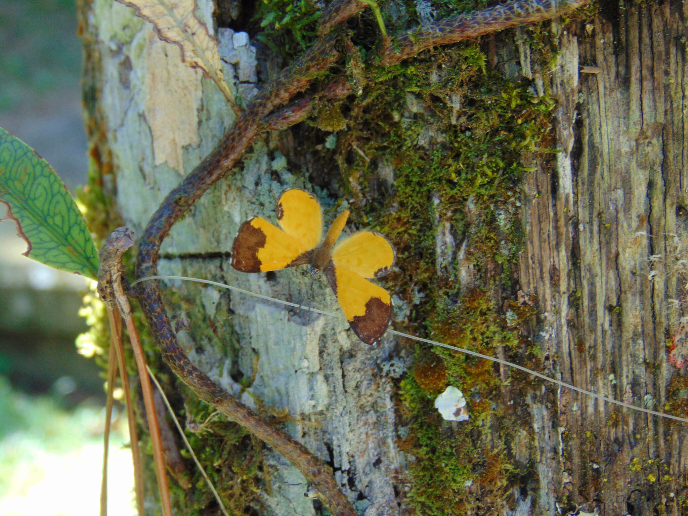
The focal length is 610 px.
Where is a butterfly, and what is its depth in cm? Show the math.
Pixel: (323, 258)
Edges: (254, 217), (390, 299)
Size in pixels = √((390 - 254)² + (299 - 217)²) = 159 px
Physical size ≈ 3.0 cm
Depth = focal length · physical size / size in pixels = 610 · 3.0 / 159 = 11.5 cm
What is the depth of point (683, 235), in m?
0.112
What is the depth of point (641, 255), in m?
0.113
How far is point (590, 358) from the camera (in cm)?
11.6
